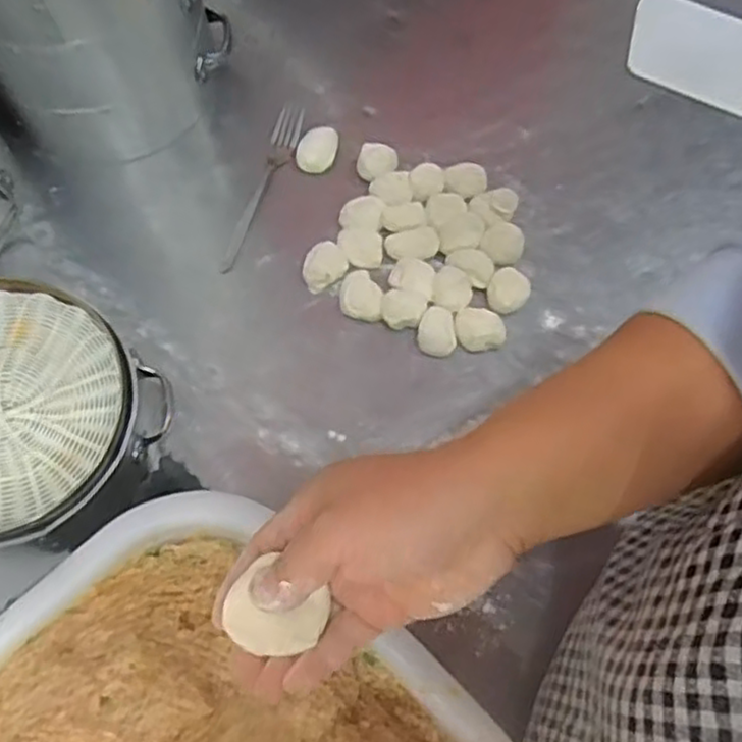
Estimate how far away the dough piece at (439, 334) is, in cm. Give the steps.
Edge pixels: (437, 305), (437, 357)
Actual span ≈ 4.0 cm
Span in the image = 357 − 305 = 52 px
Focal length ≈ 750 px
Distance = focal length × actual span / span in the image = 750 × 4.0 / 52 = 57.7 cm
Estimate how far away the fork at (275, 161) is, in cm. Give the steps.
Edge pixels: (297, 105), (229, 271)
Actual span ≈ 15.0 cm
Span in the image = √((297 − 229)² + (271 − 105)²) = 179 px
Distance = focal length × actual span / span in the image = 750 × 15.0 / 179 = 62.8 cm
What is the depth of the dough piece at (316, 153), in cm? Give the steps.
Edge pixels: (317, 126), (317, 175)
Actual span ≈ 4.2 cm
Span in the image = 175 − 126 = 49 px
Distance = focal length × actual span / span in the image = 750 × 4.2 / 49 = 64.3 cm
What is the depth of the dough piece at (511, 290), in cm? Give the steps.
Edge pixels: (508, 266), (508, 314)
Actual span ≈ 3.7 cm
Span in the image = 314 − 266 = 48 px
Distance = focal length × actual span / span in the image = 750 × 3.7 / 48 = 57.8 cm
